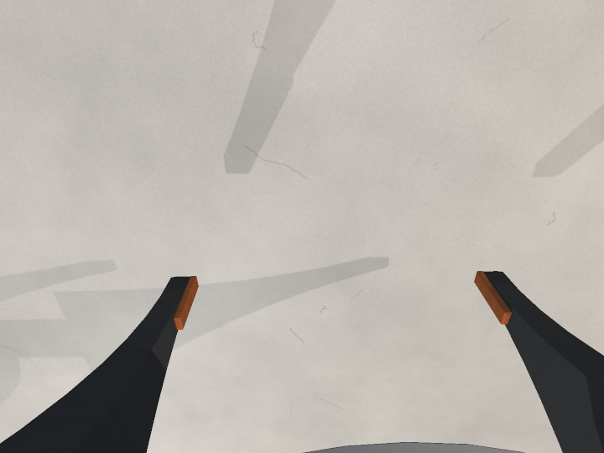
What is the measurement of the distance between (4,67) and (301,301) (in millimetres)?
122

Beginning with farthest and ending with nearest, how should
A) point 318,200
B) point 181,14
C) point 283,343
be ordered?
point 283,343, point 318,200, point 181,14

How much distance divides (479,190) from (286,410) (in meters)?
0.14

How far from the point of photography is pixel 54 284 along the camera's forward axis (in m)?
0.15

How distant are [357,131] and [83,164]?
0.09 m

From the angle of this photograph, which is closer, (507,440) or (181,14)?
(181,14)

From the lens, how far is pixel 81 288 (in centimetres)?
14.7

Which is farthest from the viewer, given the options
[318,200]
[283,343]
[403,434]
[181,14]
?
[403,434]

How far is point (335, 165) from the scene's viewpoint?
12.0 centimetres

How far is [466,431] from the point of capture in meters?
0.19

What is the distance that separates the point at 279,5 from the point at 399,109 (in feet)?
0.14

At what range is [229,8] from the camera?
99 millimetres

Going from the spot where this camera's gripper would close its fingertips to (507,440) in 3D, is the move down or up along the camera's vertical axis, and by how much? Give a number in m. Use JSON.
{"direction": "down", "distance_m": 0.095}

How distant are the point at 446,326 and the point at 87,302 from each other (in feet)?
0.48

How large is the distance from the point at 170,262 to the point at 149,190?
0.03 meters

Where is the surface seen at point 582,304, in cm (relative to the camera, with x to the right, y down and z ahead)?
(11.2, 3.1, 14.8)

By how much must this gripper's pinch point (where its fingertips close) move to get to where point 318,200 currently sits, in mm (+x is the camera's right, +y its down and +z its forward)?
(-5, -25, 10)

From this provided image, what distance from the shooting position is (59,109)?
0.11 metres

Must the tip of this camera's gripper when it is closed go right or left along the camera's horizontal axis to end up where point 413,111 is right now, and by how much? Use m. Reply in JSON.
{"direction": "right", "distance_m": 0.023}

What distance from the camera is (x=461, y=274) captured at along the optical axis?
14.1 cm

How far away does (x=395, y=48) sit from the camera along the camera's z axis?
0.10m

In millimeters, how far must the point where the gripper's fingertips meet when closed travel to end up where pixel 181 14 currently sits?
87

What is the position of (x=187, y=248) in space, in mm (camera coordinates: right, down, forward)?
(-42, 8, 137)

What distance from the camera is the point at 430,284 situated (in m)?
0.14

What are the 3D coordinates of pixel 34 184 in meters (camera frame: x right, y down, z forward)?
(-0.090, -0.014, 0.125)

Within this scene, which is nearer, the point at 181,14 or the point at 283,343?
the point at 181,14

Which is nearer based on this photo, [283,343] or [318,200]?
[318,200]
